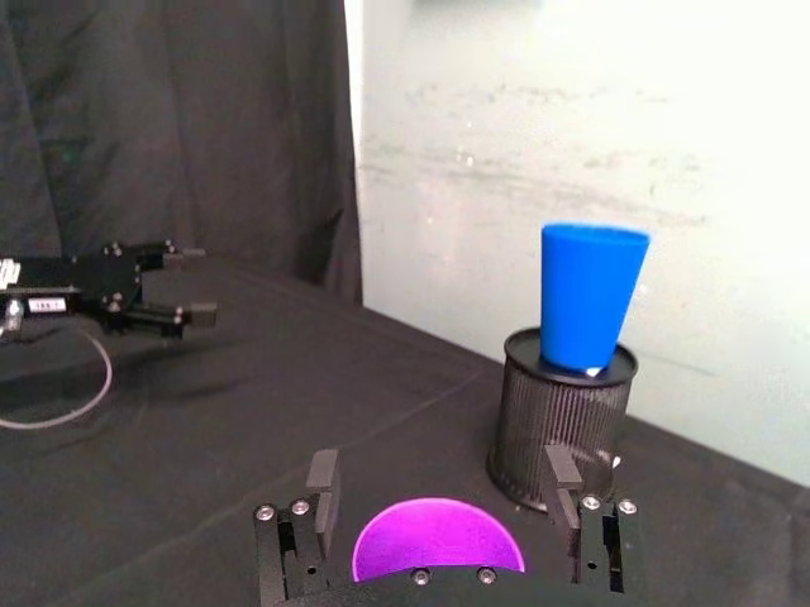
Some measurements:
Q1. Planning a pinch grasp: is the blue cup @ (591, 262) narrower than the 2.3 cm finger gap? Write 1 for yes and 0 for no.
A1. 0

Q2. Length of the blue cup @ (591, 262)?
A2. 9.4 cm

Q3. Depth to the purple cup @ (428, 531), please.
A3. 20.8 cm

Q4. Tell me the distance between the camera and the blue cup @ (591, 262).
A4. 27.9 cm

